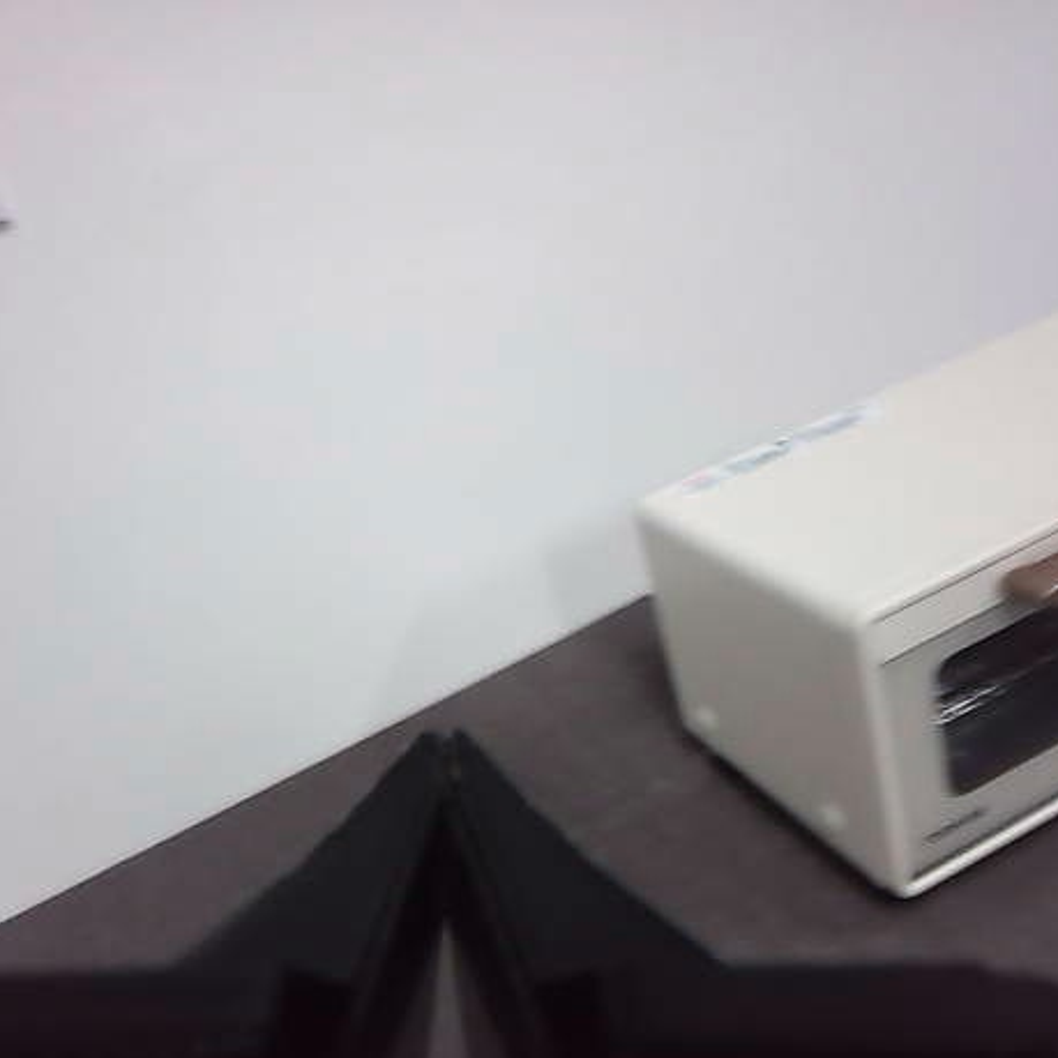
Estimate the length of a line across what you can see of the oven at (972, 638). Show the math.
True size ≈ 25.9 cm
Endpoints: (869, 404), (1052, 817)
Size in pixels = √((1052 - 869)² + (817 - 404)²) = 452 px
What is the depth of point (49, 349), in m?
0.679
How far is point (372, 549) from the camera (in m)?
0.819
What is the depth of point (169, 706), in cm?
79.0
